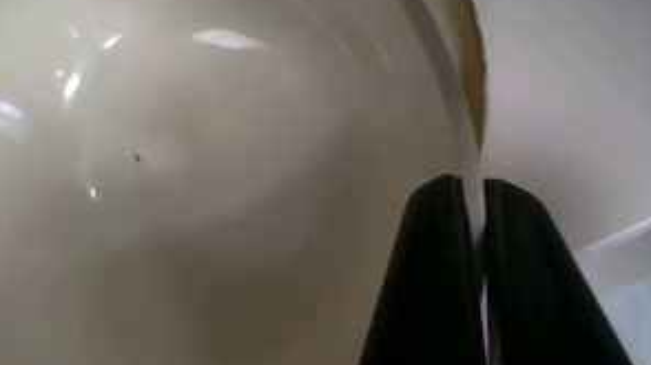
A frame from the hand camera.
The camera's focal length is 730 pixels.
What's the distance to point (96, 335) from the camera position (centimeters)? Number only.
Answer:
19.5
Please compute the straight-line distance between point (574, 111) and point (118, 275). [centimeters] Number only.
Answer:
13.3
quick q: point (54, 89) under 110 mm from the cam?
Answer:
no
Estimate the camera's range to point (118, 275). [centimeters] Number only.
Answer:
20.0
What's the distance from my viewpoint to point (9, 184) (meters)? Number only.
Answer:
0.197
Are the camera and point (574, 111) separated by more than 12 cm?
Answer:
yes
